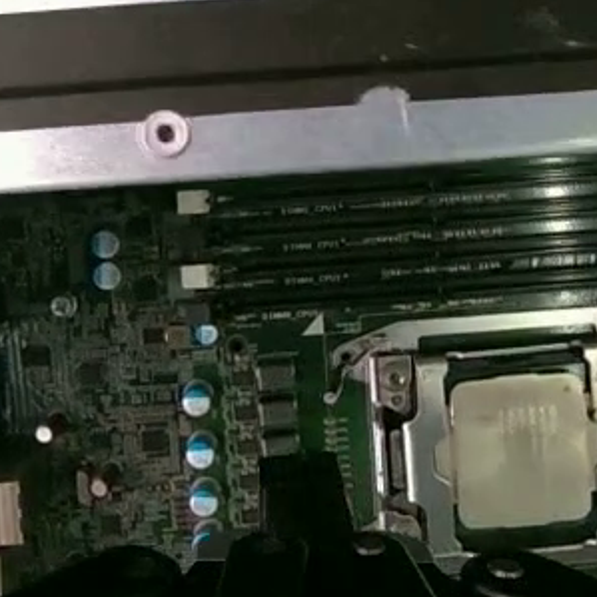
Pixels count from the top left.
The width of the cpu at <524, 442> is 4 cm.
